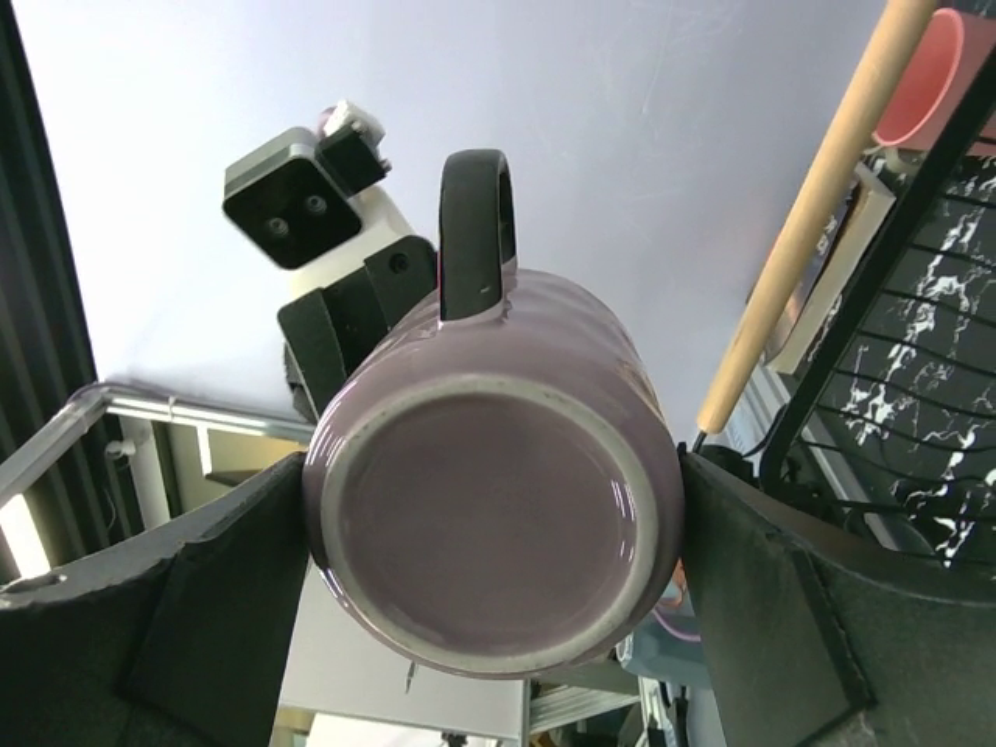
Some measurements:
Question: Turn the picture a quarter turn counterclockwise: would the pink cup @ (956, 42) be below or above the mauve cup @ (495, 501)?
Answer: Above

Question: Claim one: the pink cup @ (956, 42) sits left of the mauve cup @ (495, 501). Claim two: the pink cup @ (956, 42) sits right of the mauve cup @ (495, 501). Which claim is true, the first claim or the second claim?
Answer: The second claim

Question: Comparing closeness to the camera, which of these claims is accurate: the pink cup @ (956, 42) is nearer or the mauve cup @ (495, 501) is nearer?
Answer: The mauve cup is nearer

